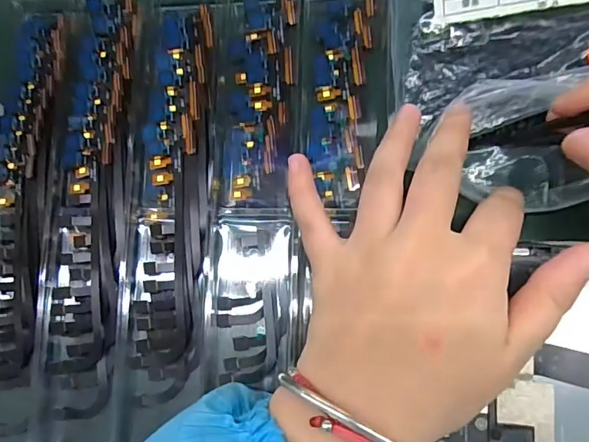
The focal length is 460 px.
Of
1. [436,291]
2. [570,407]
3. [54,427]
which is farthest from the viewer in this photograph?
[54,427]

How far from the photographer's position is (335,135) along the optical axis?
0.242m

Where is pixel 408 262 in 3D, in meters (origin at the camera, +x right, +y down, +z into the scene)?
(0.041, 0.016, 0.173)

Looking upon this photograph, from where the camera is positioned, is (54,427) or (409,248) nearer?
(409,248)

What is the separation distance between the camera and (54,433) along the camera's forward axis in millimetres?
211

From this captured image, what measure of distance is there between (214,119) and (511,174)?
14.6 cm

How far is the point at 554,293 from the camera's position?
0.168 meters

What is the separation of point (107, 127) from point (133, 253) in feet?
0.216

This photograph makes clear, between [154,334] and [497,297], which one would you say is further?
[154,334]

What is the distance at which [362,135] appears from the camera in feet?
0.789

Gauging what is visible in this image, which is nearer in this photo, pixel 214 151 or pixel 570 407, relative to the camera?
pixel 570 407

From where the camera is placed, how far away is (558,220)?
0.748 feet

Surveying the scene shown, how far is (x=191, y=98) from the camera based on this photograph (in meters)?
0.237

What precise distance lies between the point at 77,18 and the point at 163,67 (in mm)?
58

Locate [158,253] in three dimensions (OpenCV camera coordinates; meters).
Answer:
(-0.068, 0.016, 0.221)

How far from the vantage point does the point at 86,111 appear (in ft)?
0.770

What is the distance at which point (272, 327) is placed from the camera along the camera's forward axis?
0.216 metres

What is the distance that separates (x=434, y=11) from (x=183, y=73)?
4.86 inches

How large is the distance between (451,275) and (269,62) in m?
0.150

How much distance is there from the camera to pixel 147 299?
0.721 feet

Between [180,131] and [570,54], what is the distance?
0.618 ft

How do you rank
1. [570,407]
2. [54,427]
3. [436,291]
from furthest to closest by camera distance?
1. [54,427]
2. [570,407]
3. [436,291]

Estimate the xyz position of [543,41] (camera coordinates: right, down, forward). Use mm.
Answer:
(114, -81, 239)
